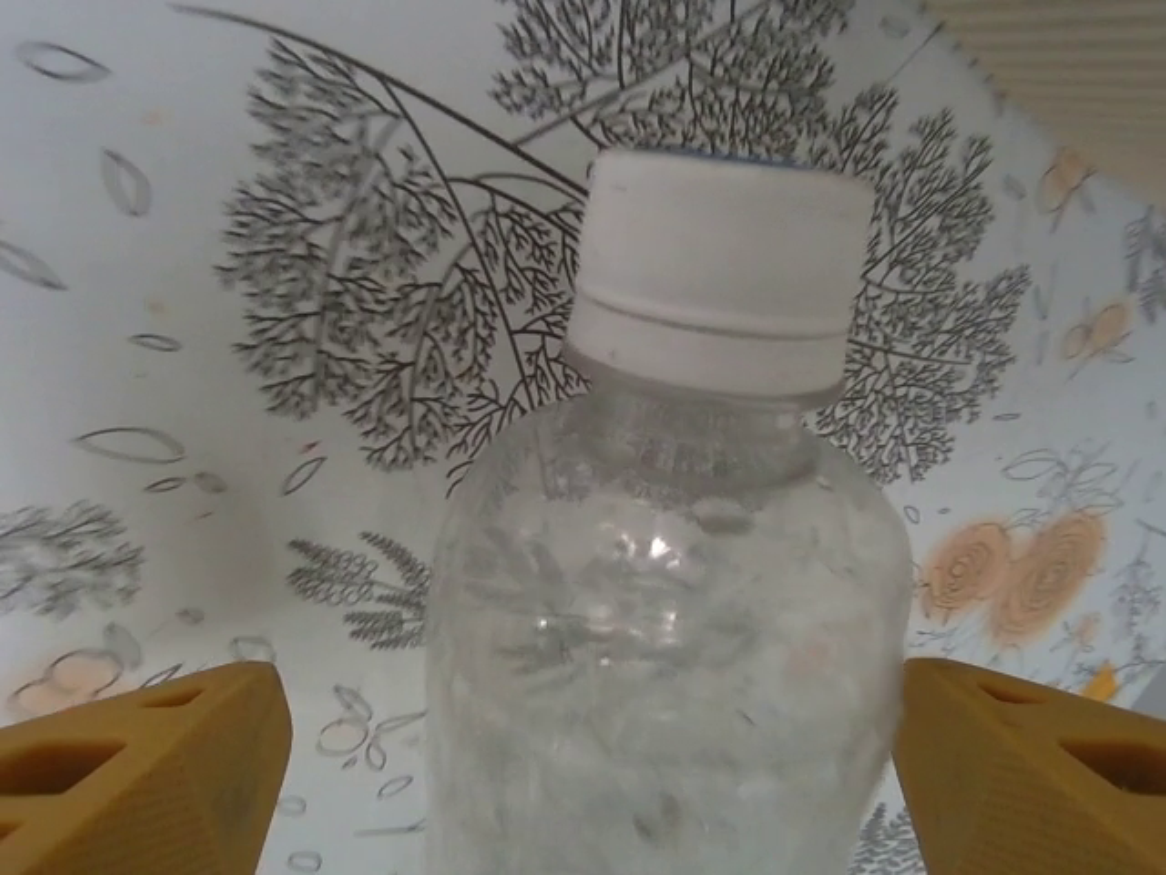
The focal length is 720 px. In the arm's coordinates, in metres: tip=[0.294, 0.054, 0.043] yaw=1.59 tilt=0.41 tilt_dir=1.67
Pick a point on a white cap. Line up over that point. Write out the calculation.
White cap: pixel (718, 281)
Going straight down, the gripper lands at: (505, 558)
Gap right in the picture ≈ 0.010 m
Gap up in the picture ≈ 0.055 m
Picture right, in the arm's axes = (cos(yaw), sin(yaw)) = (cos(1.59), sin(1.59)) = (-0.019, 1.000)
Picture up, in the arm's axes = (-sin(yaw), cos(yaw)) = (-1.000, -0.019)
Move = gap right × picture right + gap up × picture up = 0.010 × (-0.019, 1.000) + 0.055 × (-1.000, -0.019) = (-0.055, 0.009) m
New position = tip + move = (0.294, 0.054) + (-0.055, 0.009) = (0.239, 0.063) m
Length of the move = √((-0.055)² + 0.009²) = 0.056 m
Lined up already (within 0.02 m)? 0.056 ≥ 0.02, so no
